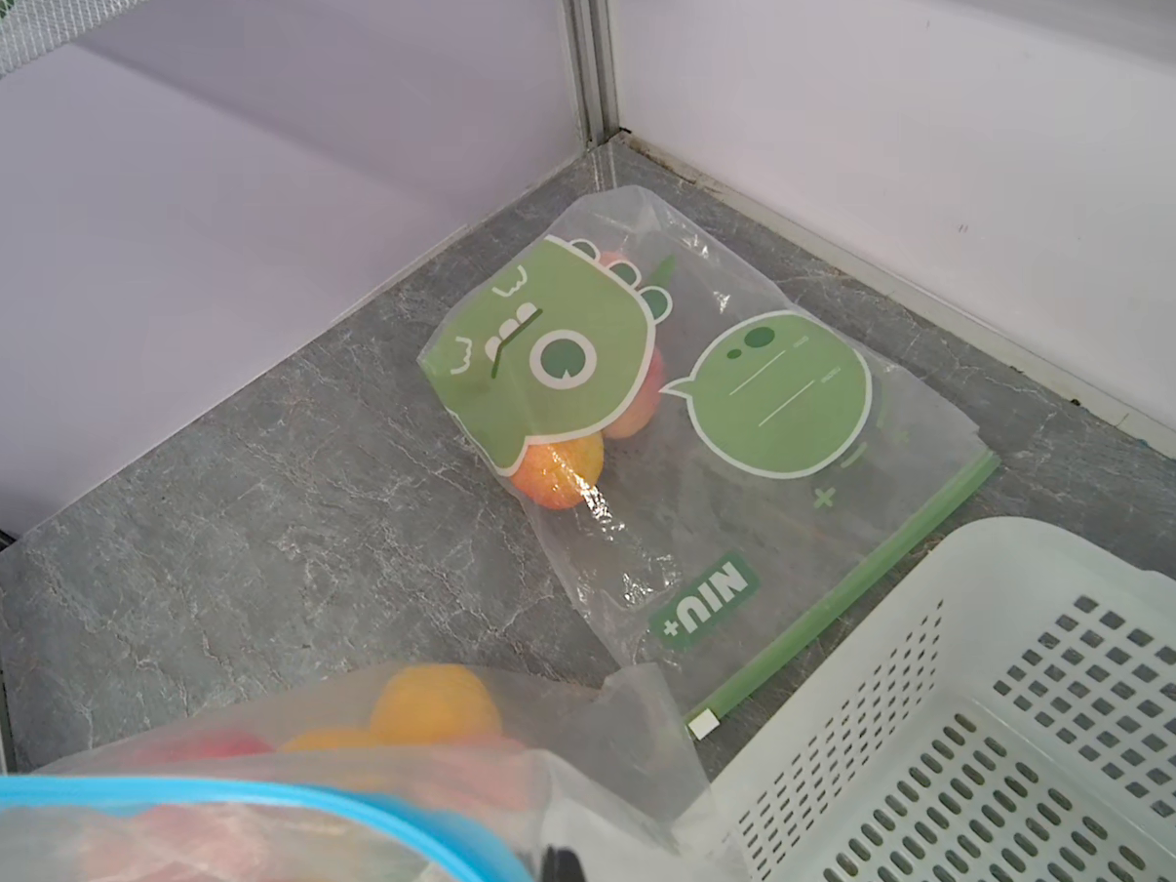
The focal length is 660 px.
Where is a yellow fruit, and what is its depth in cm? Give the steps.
Pixel: (560, 468)
Edges: (513, 483), (602, 467)
Span in the image = sqrt((602 - 513)^2 + (483 - 467)^2) = 90 px
Real span: about 6.0 cm
Distance from the camera = focal length * real span / span in the image = 660 * 6.0 / 90 = 44.0 cm
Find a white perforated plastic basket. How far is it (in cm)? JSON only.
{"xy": [1106, 842], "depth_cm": 30.7}
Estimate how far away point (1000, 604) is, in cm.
30.1
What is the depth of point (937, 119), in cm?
43.2
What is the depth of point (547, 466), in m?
0.425
